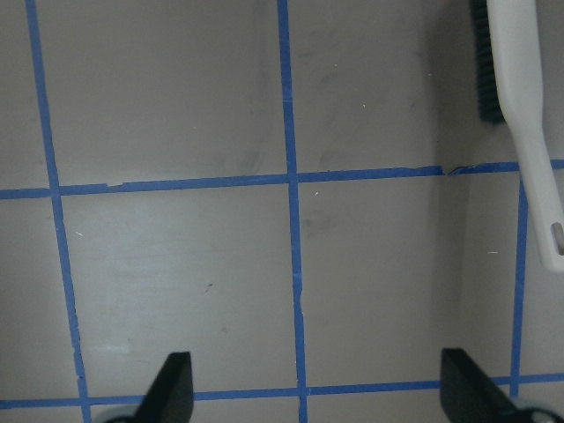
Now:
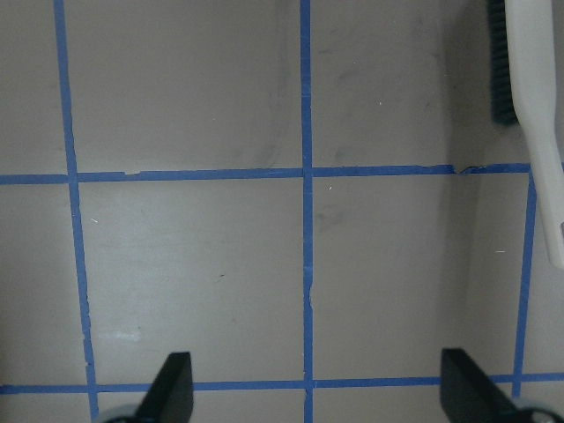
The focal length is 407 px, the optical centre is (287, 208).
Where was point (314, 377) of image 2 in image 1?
[307, 384]
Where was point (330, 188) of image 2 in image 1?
[316, 193]
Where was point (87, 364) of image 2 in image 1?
[79, 377]
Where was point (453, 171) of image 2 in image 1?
[441, 172]
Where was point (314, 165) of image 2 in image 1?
[298, 170]
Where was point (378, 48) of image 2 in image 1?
[360, 49]
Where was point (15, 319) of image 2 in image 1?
[4, 335]
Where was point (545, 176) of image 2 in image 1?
[534, 176]
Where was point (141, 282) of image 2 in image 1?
[129, 294]
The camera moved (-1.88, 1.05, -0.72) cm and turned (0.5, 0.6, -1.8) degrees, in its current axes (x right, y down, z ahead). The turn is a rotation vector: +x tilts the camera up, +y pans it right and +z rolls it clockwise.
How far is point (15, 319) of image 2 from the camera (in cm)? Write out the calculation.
In image 1: (4, 335)
Lens distortion: small
Corrected for the turn = (4, 335) rotated by (-0.5, -0.6, 1.8) degrees = (-7, 331)
Shift in x = -7 − 15 = -22 px
Pixels from centre = -7 − 287 = -294 px
Depth = (focal length × move right − pixels from centre × move ahead) / shift = (407 × (-1.88) − (-294) × (-0.72)) / (-22) = (-765.16 − 211.68) / (-22) = -976.84 / (-22) = 44.4 cm
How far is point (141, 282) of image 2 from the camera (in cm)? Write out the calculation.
In image 1: (129, 294)
Lens distortion: small
Corrected for the turn = (129, 294) rotated by (-0.5, -0.6, 1.8) degrees = (121, 293)
Shift in x = 121 − 141 = -20 px
Pixels from centre = 121 − 287 = -166 px
Depth = (focal length × move right − pixels from centre × move ahead) / shift = (407 × (-1.88) − (-166) × (-0.72)) / (-20) = (-765.16 − 119.52) / (-20) = -884.68 / (-20) = 44.2 cm
